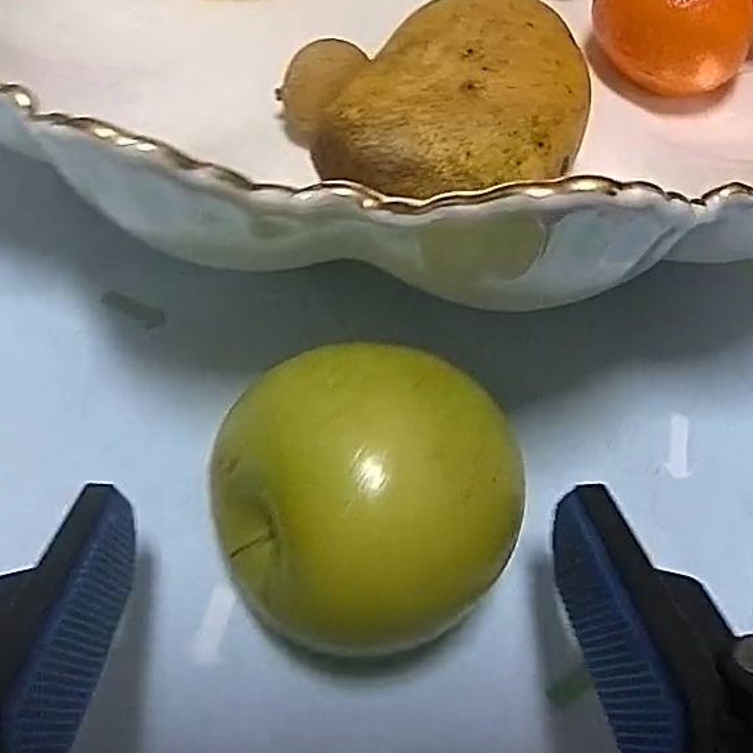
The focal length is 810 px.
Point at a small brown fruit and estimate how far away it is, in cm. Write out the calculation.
Pixel: (297, 98)
Endpoints: (284, 123), (344, 41)
Size in the image = √((344 - 284)² + (123 - 41)²) = 102 px
Real size ≈ 2.4 cm
Distance = focal length · real size / size in the image = 810 · 2.4 / 102 = 19.1 cm
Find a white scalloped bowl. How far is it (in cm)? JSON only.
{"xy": [85, 45], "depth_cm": 20.3}
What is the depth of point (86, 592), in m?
0.096
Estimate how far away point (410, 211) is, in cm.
10.7
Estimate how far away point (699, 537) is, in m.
0.140
